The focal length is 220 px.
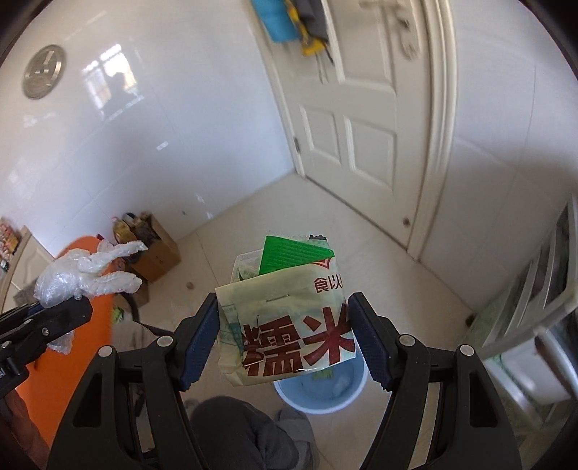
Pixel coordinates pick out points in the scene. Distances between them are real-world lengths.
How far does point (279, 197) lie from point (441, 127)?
1.04 m

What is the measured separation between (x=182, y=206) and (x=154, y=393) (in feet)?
4.41

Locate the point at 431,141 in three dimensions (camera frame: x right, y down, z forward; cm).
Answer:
(43.0, -28.2, 49.2)

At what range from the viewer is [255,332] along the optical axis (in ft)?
0.34

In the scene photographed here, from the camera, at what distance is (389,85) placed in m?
0.50

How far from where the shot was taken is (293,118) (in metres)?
1.10

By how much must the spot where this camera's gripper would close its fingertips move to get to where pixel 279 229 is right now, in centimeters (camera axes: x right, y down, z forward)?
(-1.9, -9.1, 106.8)

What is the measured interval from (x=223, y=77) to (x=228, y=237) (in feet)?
2.95

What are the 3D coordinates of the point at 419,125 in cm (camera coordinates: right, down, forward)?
(40.4, -33.7, 50.5)

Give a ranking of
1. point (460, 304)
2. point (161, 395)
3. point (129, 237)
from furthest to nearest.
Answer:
point (129, 237), point (460, 304), point (161, 395)

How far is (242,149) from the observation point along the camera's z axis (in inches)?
48.56

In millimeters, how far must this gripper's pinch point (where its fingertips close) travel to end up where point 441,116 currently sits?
623

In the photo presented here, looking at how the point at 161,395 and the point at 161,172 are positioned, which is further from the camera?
the point at 161,172

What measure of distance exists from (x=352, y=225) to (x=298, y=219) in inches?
11.40

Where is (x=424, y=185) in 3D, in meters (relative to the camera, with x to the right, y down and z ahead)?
(0.471, -0.179, 0.617)

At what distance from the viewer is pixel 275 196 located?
1383mm

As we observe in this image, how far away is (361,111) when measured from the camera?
26.83 inches

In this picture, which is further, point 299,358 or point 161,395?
point 299,358

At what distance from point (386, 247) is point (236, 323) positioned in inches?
39.15

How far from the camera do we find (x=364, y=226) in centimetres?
106.9

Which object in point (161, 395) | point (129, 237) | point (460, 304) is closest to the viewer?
point (161, 395)

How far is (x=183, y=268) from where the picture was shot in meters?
1.18

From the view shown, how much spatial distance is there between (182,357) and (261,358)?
0.148 feet

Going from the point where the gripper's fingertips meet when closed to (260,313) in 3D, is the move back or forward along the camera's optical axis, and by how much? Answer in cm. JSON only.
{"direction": "back", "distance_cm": 2.4}

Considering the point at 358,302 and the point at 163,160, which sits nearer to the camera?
the point at 358,302

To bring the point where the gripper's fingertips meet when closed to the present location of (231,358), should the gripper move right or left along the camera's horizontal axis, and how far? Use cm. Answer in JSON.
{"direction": "left", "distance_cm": 2.8}

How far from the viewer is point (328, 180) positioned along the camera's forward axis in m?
1.22
